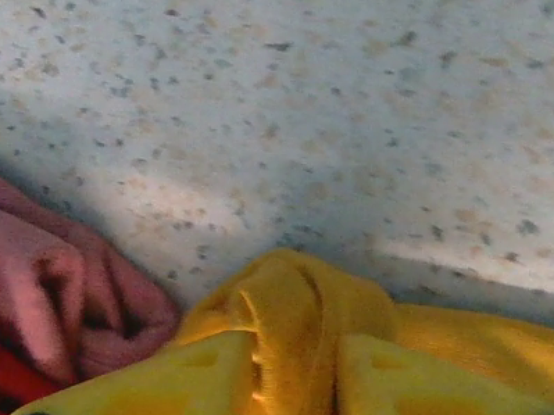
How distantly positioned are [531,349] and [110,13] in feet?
0.355

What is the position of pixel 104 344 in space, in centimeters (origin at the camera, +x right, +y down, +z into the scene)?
(-3.7, 3.0, 12.1)

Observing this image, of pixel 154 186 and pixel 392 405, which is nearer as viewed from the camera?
pixel 392 405

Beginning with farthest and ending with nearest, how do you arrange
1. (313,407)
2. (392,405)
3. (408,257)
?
(408,257) > (313,407) > (392,405)

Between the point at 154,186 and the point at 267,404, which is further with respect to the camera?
the point at 154,186

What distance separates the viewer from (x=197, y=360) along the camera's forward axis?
3.22 inches

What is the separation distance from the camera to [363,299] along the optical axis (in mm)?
103

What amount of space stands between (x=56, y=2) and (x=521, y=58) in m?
0.096

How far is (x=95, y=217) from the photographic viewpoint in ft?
0.424

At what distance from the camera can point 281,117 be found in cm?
10.9

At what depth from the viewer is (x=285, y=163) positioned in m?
0.112

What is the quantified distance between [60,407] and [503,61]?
88mm

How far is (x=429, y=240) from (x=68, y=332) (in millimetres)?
79

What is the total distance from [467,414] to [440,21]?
65 millimetres

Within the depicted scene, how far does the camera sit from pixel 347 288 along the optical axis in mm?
103

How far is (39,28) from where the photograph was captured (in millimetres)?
118

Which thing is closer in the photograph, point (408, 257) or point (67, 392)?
point (67, 392)

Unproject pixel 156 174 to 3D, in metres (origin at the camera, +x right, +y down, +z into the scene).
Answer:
(-0.027, -0.008, 0.121)

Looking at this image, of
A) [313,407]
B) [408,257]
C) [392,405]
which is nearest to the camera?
[392,405]

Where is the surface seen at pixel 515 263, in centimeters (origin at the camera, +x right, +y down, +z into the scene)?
(4.6, 1.1, 10.5)

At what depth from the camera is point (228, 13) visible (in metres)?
0.105

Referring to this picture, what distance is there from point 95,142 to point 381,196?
0.065 meters

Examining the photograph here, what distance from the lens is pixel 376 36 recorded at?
0.323 ft
